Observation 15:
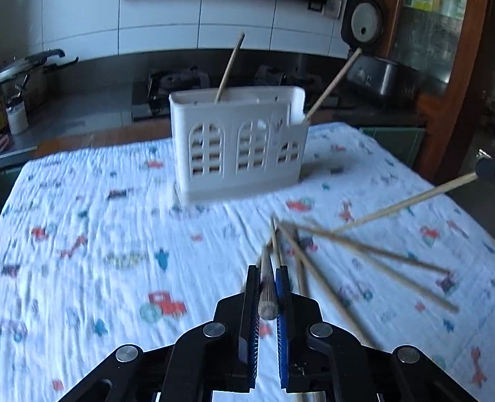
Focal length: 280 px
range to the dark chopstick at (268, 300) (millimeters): 99
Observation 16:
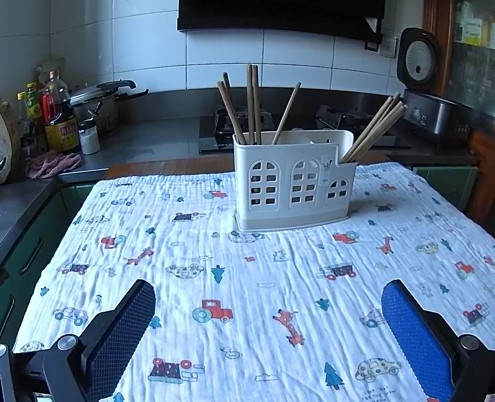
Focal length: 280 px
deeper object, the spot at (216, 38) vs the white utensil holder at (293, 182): spot at (216, 38)
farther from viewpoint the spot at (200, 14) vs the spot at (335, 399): spot at (200, 14)
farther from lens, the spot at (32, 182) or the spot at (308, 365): spot at (32, 182)
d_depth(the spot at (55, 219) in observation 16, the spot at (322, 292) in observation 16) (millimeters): 350
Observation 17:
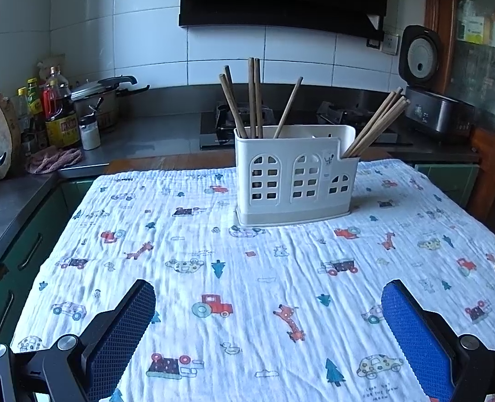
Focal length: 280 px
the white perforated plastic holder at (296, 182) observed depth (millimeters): 414
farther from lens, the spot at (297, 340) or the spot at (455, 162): spot at (455, 162)
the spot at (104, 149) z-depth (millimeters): 808
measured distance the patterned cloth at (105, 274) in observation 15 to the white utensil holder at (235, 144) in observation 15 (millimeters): 223
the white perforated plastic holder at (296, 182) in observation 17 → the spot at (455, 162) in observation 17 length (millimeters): 877
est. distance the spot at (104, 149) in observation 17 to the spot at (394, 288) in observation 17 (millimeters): 902
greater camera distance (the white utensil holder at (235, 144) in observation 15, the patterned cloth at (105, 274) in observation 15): white utensil holder
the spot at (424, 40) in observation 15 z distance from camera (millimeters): 965
